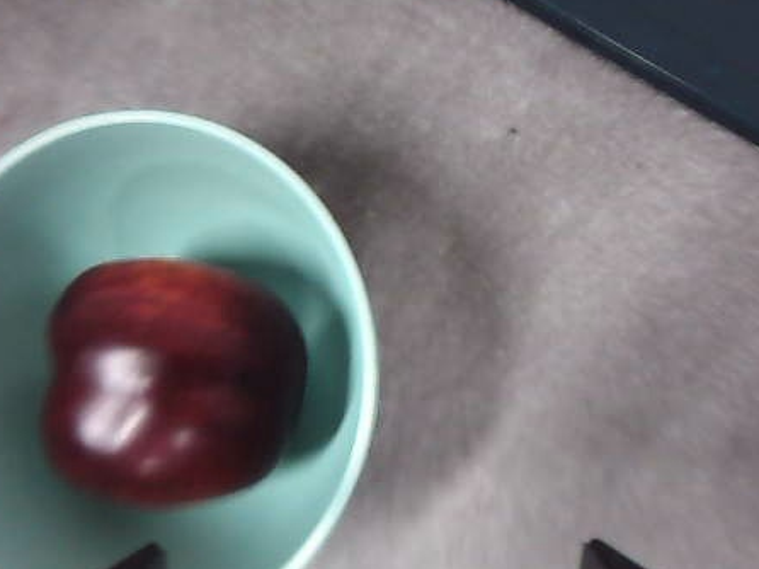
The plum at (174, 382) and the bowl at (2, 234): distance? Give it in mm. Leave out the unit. 67
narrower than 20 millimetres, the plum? Nope
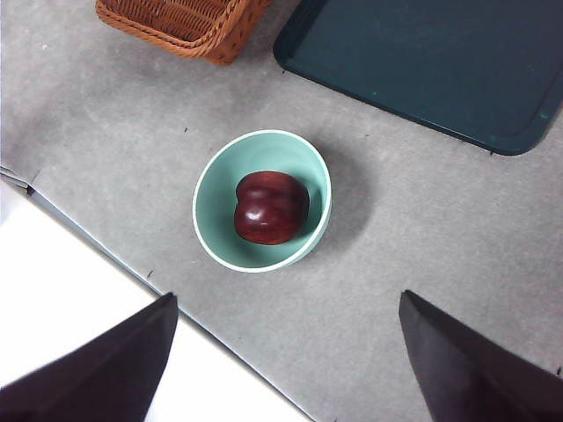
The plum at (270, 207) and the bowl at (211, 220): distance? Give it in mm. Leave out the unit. 65
